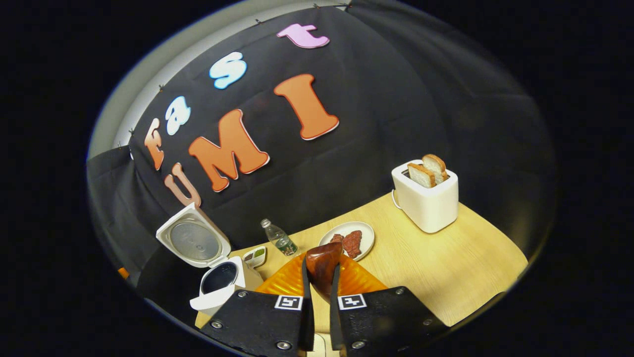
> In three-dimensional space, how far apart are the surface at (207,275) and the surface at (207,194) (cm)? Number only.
48.8
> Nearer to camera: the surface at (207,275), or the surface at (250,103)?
surface at (207,275)
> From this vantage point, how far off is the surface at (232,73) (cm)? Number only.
46.4
